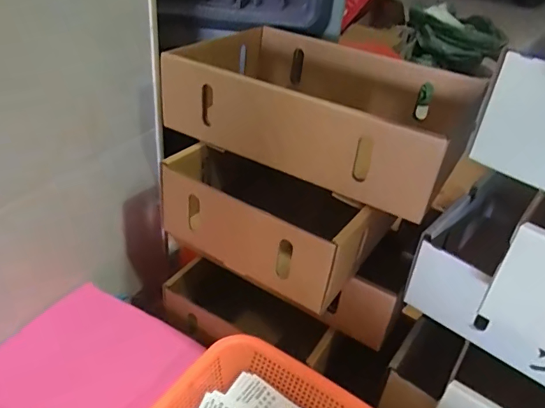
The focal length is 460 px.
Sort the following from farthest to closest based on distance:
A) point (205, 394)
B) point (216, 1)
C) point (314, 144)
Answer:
point (216, 1) → point (314, 144) → point (205, 394)

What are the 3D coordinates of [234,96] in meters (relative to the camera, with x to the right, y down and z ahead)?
(-0.053, -0.150, 0.640)

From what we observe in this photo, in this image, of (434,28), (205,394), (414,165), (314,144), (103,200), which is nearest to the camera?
(414,165)

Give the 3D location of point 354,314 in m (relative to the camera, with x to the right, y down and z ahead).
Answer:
(0.121, 0.162, 0.680)

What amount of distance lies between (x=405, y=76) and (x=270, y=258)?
0.376m

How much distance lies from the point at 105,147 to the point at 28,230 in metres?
0.210

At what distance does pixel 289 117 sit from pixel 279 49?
0.851 feet

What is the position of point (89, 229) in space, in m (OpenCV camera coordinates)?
(-0.297, 0.041, 0.751)

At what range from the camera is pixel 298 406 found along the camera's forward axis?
24.13 inches

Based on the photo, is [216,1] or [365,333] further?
[216,1]

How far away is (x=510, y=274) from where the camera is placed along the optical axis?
423 mm

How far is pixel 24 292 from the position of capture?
0.644m

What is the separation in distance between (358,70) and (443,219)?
0.988 feet

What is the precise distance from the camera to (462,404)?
0.530 metres

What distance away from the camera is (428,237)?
564 millimetres

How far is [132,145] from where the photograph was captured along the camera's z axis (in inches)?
31.54

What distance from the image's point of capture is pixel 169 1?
0.783m

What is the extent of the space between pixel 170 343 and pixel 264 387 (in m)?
0.167

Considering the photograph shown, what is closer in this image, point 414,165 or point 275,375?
point 414,165

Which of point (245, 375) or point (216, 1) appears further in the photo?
point (216, 1)

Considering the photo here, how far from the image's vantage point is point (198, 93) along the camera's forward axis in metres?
0.644

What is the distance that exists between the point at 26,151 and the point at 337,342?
2.058 ft

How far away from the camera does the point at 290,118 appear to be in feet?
2.113
